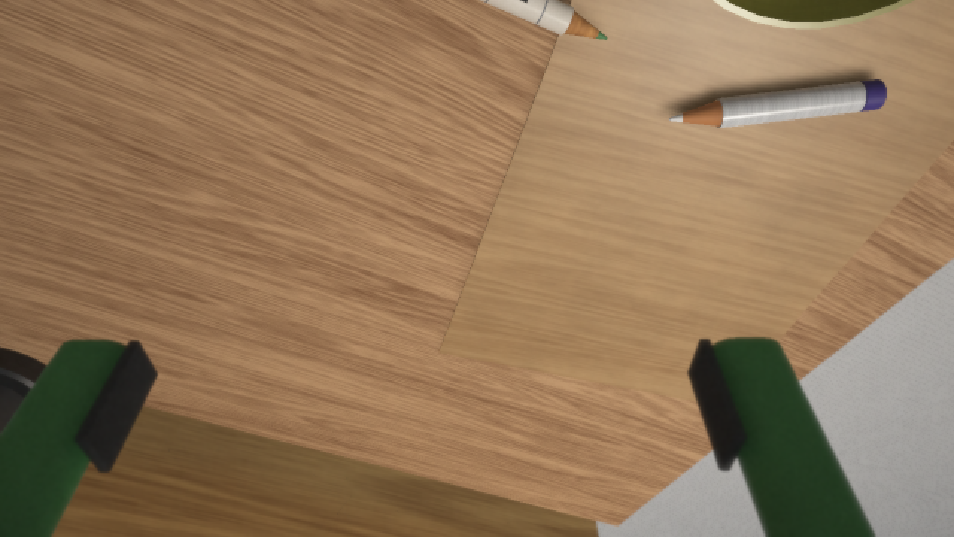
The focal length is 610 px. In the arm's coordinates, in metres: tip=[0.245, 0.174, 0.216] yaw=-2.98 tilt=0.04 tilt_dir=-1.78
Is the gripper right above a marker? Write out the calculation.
Marker: pixel (789, 105)
Spot straight below the gripper: above the image
Gap right in the image: about 0.193 m
Gap up in the image: about -0.067 m
Image right, in the arm's axes = (cos(yaw), sin(yaw)) = (cos(-2.98), sin(-2.98)) = (-0.987, -0.161)
Image up, in the arm's axes = (-sin(yaw), cos(yaw)) = (0.161, -0.987)
Move = gap right * image right + gap up * image up = 0.193 * (-0.987, -0.161) + (-0.067) * (0.161, -0.987) = (-0.201, 0.035) m
New position = tip + move = (0.245, 0.174) + (-0.201, 0.035) = (0.044, 0.209) m
Length of the move = sqrt((-0.201)^2 + 0.035^2) = 0.204 m
Lined up (within 0.02 m)? 0.204 >= 0.02, so no
